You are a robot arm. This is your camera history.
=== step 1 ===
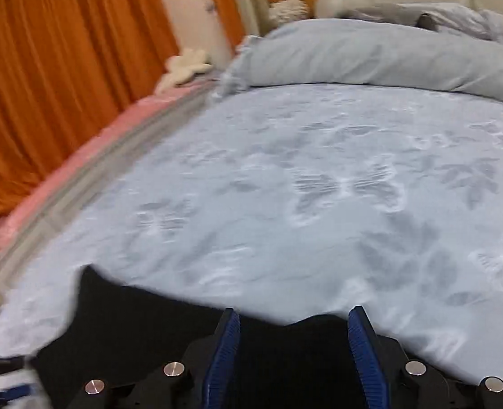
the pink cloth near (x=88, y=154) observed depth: 144.3 centimetres
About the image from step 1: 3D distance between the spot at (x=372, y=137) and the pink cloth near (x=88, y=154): 156.2 centimetres
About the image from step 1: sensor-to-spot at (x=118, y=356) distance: 21.5 centimetres
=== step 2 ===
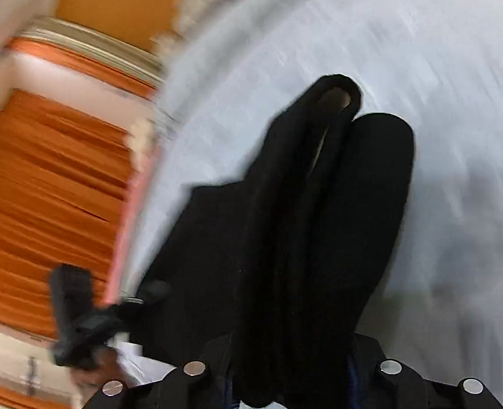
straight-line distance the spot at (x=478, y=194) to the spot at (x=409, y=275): 6.8 centimetres
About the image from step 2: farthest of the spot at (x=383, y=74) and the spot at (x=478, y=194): the spot at (x=383, y=74)
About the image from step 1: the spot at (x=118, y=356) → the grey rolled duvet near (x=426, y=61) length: 82.6 centimetres
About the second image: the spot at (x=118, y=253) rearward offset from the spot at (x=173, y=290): 185.1 centimetres
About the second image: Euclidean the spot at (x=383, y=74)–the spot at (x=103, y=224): 252.7 centimetres
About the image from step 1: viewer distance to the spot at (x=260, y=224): 32.7 centimetres
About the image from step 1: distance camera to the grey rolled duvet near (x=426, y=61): 54.1 centimetres
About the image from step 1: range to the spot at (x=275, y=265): 27.0 centimetres
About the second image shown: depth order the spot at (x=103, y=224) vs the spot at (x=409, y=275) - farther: the spot at (x=103, y=224)
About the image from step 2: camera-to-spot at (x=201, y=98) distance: 115.1 centimetres
